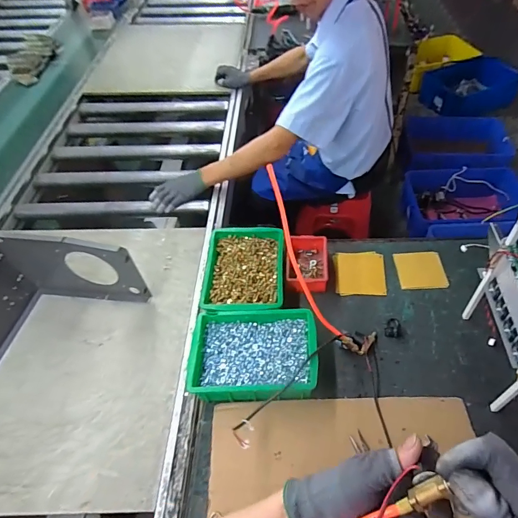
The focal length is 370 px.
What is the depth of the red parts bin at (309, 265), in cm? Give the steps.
Endpoints: (313, 235), (313, 292)
Actual span ≈ 14.1 cm
Span in the image = 292 - 235 = 57 px
Depth = focal length × actual span / span in the image = 370 × 14.1 / 57 = 91.5 cm
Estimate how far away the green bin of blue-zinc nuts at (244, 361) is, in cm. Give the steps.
Endpoints: (187, 360), (318, 360)
Actual span ≈ 27.4 cm
Span in the image = 318 - 187 = 131 px
Depth = focal length × actual span / span in the image = 370 × 27.4 / 131 = 77.4 cm
